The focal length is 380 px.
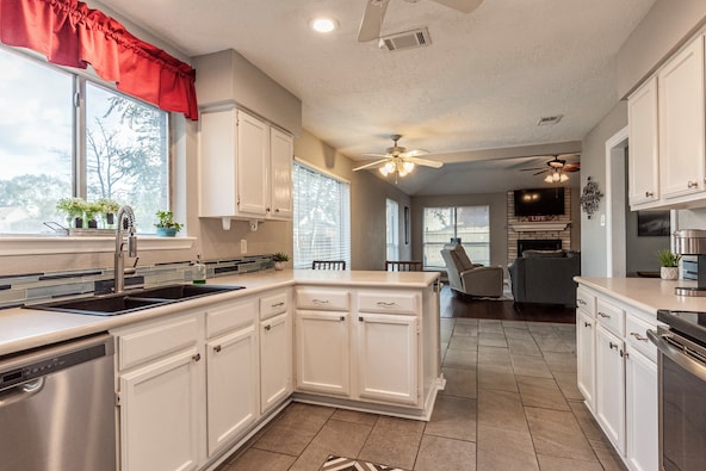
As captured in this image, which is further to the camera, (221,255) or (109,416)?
(221,255)

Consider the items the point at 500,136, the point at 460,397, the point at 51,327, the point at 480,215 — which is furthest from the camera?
the point at 480,215

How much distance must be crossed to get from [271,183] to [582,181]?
14.1ft

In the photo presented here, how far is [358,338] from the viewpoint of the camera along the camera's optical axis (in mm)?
2470

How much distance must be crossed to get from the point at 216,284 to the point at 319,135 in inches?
114

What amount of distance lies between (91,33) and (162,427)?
77.9 inches

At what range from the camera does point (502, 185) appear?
32.3 ft

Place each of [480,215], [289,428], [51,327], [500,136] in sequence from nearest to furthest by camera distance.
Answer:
[51,327], [289,428], [500,136], [480,215]

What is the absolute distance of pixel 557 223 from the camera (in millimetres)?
9493

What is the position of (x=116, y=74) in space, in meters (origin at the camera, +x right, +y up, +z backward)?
(-1.33, 0.90, -2.07)

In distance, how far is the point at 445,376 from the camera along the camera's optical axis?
3.15 meters

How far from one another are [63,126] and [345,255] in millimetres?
4251

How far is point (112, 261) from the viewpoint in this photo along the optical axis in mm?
2041

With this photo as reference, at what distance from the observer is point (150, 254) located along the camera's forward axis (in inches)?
89.7

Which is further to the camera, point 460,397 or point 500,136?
point 500,136

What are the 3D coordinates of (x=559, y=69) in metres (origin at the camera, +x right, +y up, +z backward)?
(1.66, 1.33, -3.08)

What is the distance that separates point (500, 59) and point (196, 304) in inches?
107

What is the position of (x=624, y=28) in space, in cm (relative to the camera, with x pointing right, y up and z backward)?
(173, 132, -246)

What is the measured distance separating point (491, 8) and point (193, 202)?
2.29m

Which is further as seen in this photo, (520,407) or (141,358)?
(520,407)

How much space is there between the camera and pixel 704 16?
5.78 ft

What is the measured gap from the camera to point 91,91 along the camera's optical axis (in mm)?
2122

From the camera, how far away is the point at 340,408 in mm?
2561
